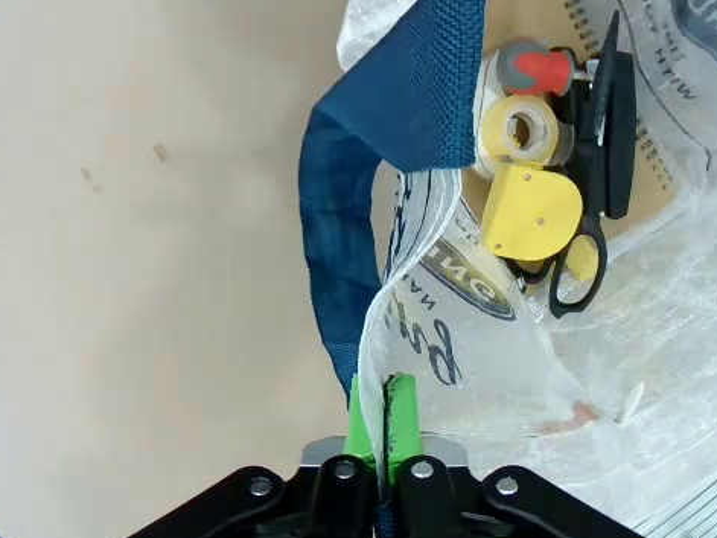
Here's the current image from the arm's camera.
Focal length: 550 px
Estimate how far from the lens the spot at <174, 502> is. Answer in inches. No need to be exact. 15
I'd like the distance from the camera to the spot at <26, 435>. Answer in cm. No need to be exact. 37
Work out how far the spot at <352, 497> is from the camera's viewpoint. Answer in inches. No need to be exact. 4
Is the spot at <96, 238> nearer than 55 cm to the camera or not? yes
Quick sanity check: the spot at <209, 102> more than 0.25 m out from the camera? yes
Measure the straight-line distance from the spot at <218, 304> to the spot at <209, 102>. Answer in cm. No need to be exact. 14
